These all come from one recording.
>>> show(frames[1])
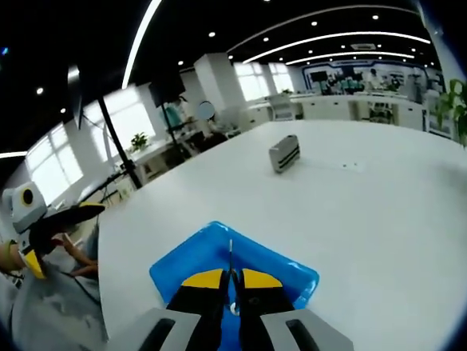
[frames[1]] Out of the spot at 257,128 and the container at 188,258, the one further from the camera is the spot at 257,128.
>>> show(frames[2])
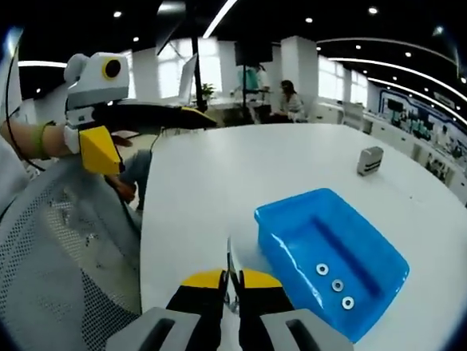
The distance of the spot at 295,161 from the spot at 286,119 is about 78.2 inches.
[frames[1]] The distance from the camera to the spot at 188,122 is 75.3 inches.
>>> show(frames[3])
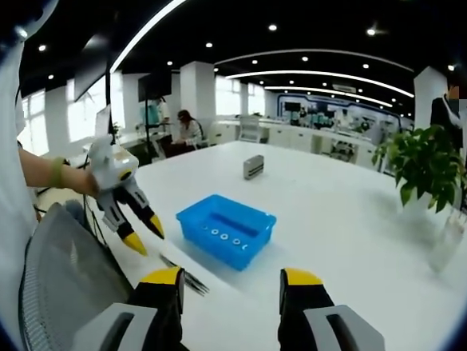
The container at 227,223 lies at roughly 14.6 inches from the camera.
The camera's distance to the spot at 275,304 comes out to 7.4 inches.
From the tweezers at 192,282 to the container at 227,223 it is 6.5 inches.
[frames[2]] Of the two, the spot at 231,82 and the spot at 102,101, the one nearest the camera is the spot at 102,101.
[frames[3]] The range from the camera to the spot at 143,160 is 98.8 inches.
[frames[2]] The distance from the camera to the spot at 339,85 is 170.2 inches.
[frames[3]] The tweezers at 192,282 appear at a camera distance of 8.9 inches.
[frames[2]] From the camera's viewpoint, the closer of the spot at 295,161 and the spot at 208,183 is the spot at 208,183.
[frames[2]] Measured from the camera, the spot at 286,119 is 85.1 inches away.
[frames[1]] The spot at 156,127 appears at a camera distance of 158.7 inches.
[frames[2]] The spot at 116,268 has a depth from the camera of 5.6 inches.
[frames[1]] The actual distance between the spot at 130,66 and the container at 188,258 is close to 141.9 inches.
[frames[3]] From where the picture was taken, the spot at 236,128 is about 131.8 inches away.
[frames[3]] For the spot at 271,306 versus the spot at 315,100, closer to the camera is the spot at 271,306.
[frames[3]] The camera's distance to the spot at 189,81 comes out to 148.6 inches.
